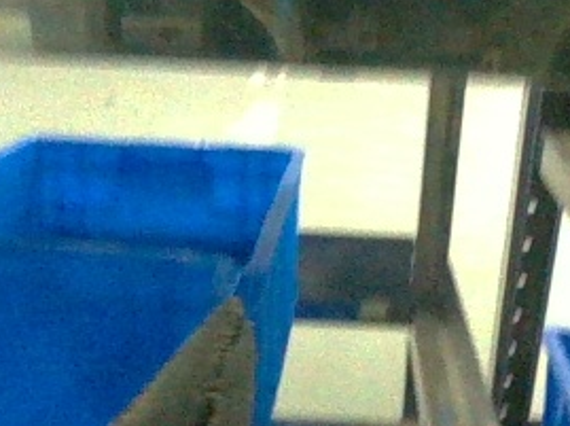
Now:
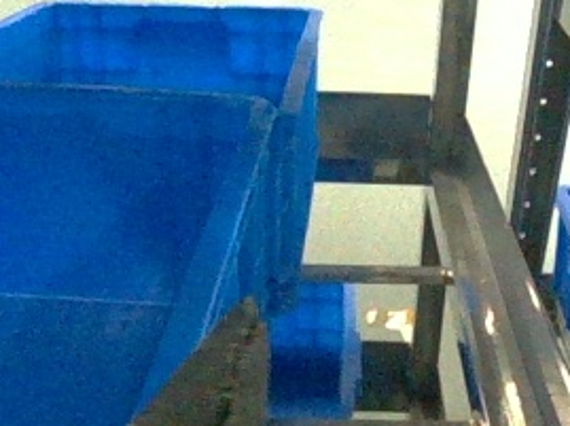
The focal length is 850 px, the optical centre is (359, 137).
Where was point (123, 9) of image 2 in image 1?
[107, 145]
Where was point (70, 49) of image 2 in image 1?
[53, 184]
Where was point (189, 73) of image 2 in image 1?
[170, 209]
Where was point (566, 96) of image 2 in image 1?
[549, 240]
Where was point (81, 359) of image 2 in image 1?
out of view
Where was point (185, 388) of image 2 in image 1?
on the gripper
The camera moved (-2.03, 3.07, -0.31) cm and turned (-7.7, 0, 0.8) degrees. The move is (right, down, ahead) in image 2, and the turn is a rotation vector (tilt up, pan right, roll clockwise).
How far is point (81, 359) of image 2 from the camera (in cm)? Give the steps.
Match in image 1: out of view, so can't triangulate
Estimated depth ≈ 55.1 cm
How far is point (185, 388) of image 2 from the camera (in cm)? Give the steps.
Match in image 1: it moves with the camera, so can't triangulate
Estimated depth ≈ 8.2 cm
